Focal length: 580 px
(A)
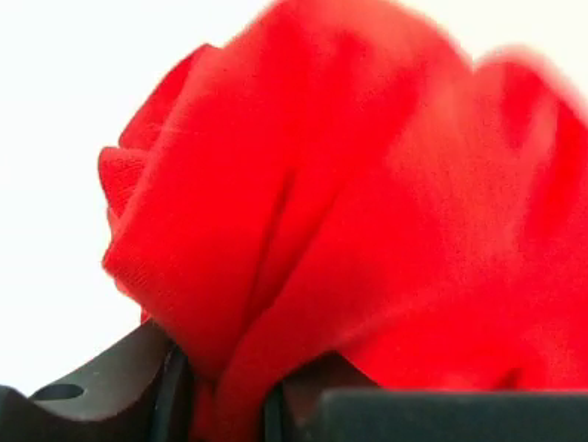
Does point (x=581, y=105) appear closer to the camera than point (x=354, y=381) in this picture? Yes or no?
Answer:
no
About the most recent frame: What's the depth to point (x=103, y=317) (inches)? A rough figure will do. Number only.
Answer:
11
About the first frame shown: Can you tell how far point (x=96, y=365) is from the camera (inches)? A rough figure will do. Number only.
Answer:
3
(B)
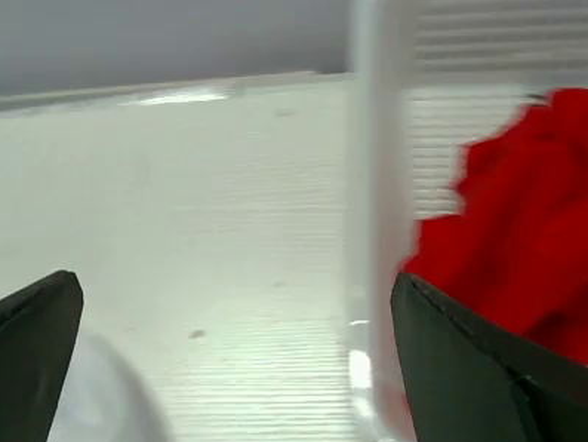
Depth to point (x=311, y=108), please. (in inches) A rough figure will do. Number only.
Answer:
20
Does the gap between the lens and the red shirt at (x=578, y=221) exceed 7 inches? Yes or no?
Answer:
yes
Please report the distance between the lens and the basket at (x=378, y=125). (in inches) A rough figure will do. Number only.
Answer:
15
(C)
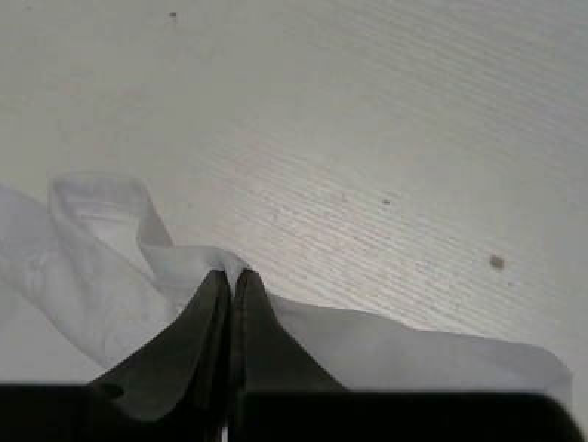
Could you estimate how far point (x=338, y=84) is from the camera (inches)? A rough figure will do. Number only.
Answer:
11
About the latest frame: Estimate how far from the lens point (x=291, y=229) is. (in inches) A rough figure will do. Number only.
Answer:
11
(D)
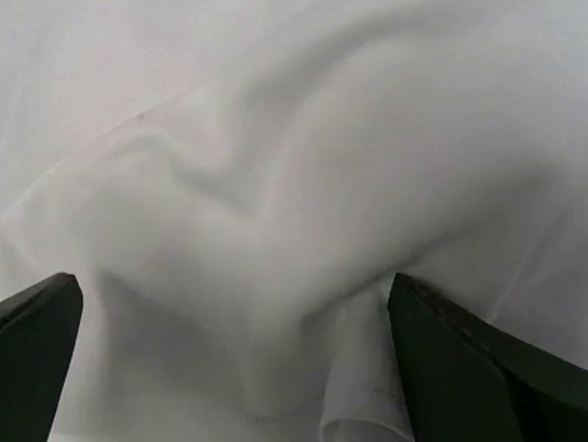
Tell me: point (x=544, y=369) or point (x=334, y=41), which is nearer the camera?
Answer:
point (x=544, y=369)
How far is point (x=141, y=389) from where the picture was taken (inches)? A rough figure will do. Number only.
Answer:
7
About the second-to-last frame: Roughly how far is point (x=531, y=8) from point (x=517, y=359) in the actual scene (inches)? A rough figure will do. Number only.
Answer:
7
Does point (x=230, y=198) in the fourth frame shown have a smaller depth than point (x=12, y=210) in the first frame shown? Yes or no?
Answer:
yes
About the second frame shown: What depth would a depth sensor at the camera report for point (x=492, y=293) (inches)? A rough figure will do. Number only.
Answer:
14
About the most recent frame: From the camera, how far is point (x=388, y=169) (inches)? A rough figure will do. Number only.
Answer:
6
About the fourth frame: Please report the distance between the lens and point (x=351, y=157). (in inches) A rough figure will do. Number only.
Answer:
6
